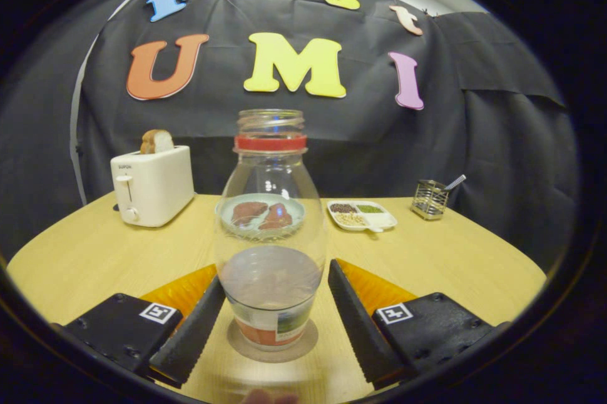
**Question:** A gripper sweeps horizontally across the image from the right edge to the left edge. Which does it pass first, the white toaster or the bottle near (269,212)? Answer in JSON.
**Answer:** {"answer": "the bottle"}

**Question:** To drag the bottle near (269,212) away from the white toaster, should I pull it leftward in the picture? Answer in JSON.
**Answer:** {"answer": "no"}

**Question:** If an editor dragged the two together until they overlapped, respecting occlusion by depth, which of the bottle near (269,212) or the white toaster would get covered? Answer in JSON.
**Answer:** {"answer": "the white toaster"}

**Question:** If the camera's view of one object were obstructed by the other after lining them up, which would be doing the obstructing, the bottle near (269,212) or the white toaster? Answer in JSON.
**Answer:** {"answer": "the bottle"}

